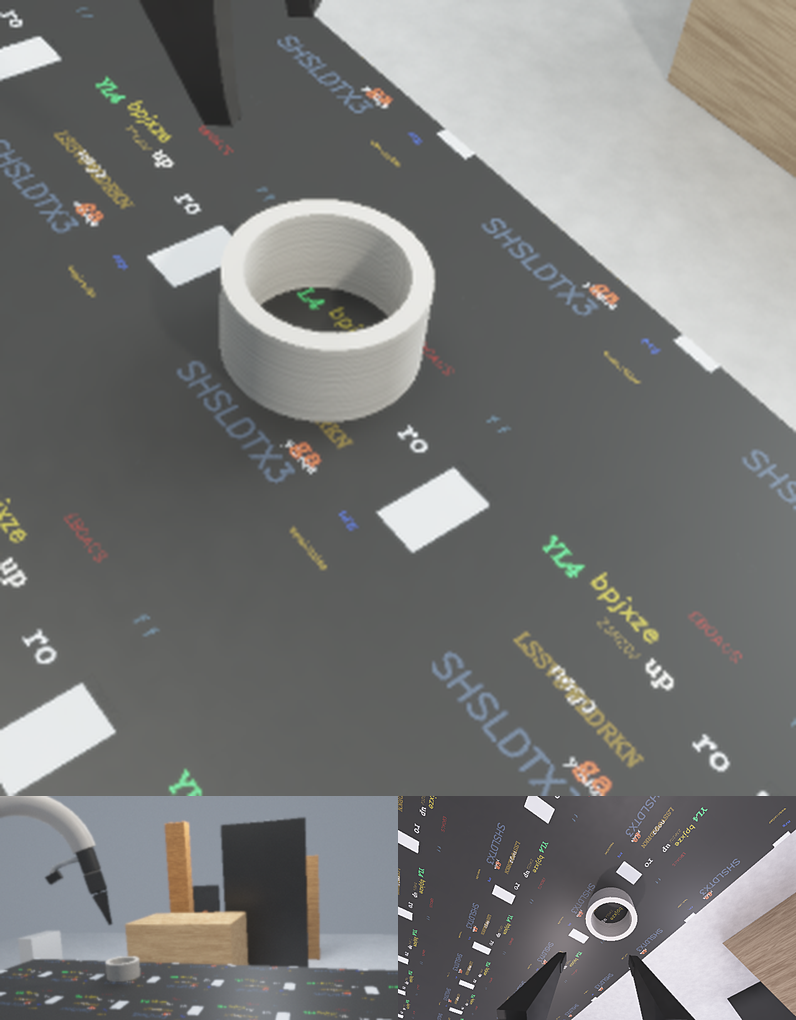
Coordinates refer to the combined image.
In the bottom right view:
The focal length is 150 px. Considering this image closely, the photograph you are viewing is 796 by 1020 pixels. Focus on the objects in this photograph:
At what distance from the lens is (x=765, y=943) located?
1057mm

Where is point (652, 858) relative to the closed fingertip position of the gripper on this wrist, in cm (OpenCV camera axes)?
(9.9, -14.5, 10.4)

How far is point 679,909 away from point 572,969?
1.013ft

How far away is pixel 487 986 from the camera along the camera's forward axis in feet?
1.549

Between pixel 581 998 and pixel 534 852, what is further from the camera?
pixel 581 998

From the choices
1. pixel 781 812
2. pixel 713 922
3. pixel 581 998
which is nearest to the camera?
pixel 781 812

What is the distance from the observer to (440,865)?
11.71 inches

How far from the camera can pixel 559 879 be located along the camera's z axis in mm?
300

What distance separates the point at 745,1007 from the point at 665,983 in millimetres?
766

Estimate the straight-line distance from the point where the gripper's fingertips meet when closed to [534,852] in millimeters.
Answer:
222

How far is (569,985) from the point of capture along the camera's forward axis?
0.453 m

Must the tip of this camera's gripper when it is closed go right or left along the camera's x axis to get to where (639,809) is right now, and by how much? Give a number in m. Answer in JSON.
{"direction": "right", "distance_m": 0.067}

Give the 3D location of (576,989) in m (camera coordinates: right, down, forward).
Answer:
(-0.063, 0.245, 0.459)

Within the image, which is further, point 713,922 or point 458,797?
point 713,922

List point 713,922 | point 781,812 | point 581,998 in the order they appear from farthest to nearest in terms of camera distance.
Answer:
point 713,922, point 581,998, point 781,812

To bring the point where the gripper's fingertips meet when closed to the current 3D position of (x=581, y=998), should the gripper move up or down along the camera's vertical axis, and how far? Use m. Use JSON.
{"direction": "down", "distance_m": 0.227}

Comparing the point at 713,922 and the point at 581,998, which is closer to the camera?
the point at 581,998

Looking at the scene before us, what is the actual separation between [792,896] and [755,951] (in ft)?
1.512

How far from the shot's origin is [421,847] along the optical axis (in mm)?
283

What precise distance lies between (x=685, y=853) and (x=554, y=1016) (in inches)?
24.76

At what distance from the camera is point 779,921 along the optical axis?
105.6cm

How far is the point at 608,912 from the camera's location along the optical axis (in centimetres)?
32.9

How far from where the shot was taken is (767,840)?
0.827ft

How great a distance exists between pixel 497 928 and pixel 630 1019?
2169mm

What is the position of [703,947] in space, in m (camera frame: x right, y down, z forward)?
(0.926, 0.345, 1.330)

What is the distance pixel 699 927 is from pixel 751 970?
40.5cm

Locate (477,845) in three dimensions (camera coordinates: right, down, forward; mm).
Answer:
(-217, -113, 277)
